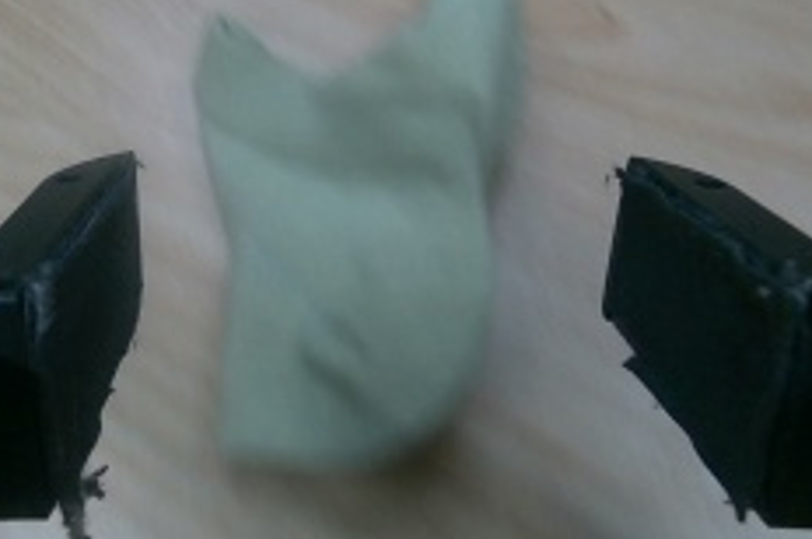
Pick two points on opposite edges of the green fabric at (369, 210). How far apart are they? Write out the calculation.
Actual size ≈ 5.4 cm
Opposite edges: (224, 221), (485, 202)
Size in pixels = √((485 - 224)² + (221 - 202)²) = 262 px
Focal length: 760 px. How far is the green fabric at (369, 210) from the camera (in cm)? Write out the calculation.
Depth = focal length × actual size / size in pixels = 760 × 5.4 / 262 = 15.7 cm
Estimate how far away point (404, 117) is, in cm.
15.7
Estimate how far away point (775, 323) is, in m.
0.070
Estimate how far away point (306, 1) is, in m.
0.195
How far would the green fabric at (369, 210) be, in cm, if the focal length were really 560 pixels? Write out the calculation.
Depth = focal length × actual size / size in pixels = 560 × 5.4 / 262 = 11.5 cm
